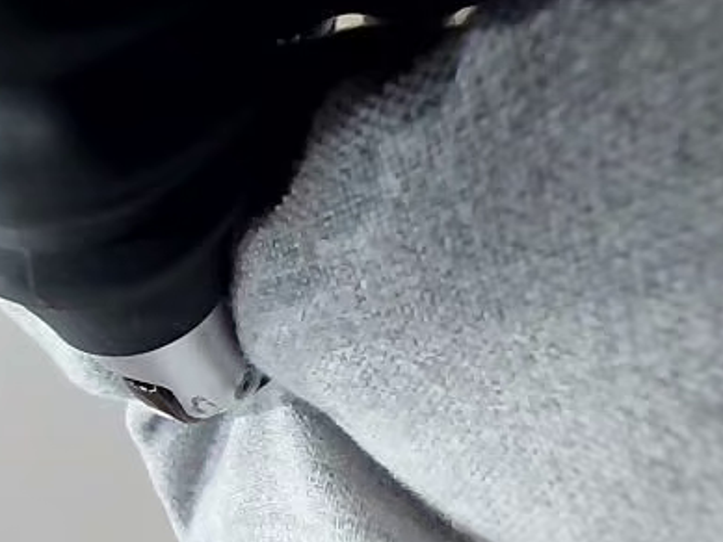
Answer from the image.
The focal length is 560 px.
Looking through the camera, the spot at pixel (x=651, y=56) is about 5 cm away.
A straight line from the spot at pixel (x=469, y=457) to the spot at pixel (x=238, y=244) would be 4 cm long.
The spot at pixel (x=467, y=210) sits 6 cm from the camera.
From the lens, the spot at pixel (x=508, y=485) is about 7 cm away.
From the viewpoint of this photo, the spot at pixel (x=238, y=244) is 7 cm away.
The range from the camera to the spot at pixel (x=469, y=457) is 7 cm.
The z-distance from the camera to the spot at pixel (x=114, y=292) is 7 cm.
